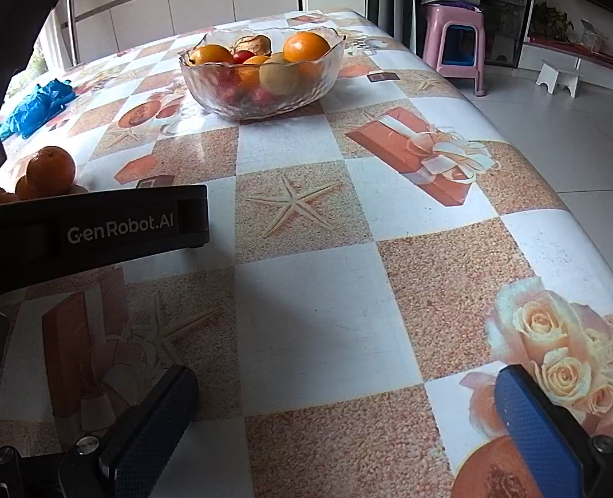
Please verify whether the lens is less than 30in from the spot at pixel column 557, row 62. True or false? false
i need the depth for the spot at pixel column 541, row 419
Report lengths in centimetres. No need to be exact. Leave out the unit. 7
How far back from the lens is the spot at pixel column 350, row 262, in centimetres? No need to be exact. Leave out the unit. 15
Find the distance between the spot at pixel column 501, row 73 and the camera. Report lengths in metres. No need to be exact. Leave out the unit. 1.76
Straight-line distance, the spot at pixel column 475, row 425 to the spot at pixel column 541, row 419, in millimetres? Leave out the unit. 29
